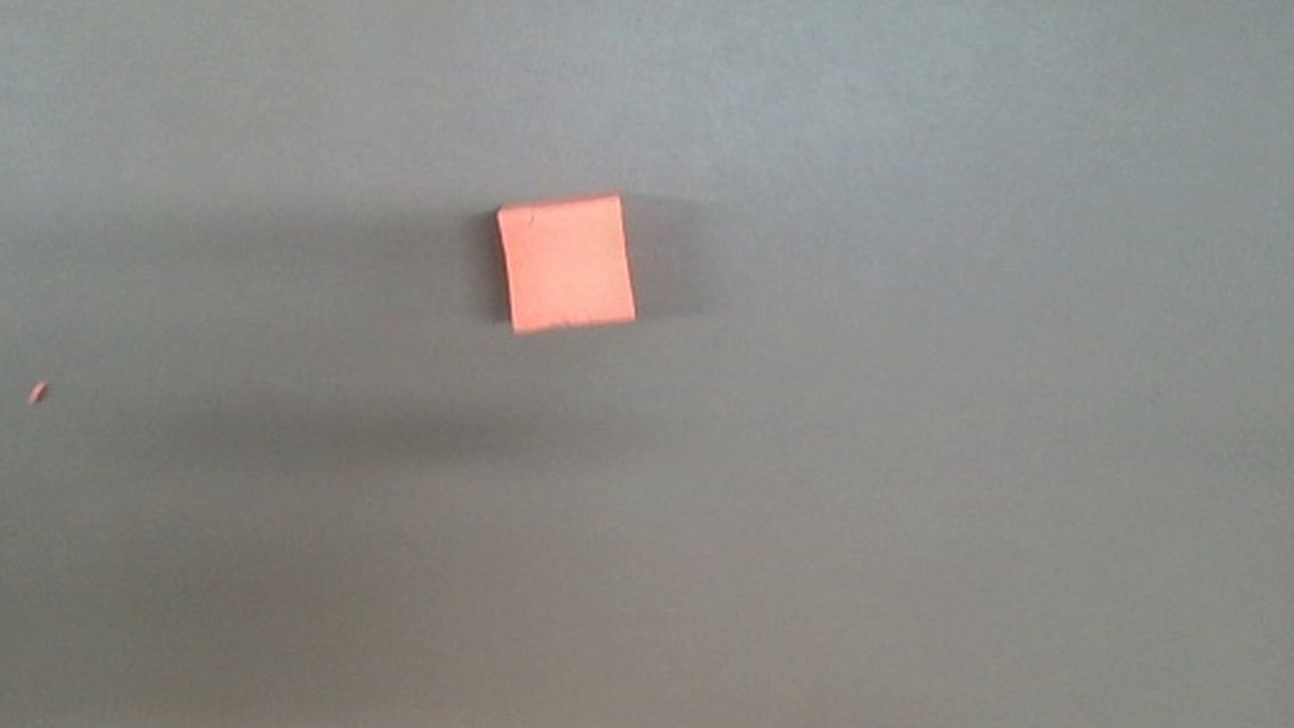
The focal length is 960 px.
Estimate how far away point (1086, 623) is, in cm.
58.7
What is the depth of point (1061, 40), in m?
0.49
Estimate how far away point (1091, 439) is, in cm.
55.2
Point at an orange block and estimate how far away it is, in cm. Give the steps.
Position in the image: (569, 271)
Edge pixels: (560, 203), (573, 325)
Size in the image = √((573 − 560)² + (325 − 203)²) = 123 px
Real size ≈ 6.1 cm
Depth = focal length × real size ÷ size in the image = 960 × 6.1 ÷ 123 = 47.6 cm
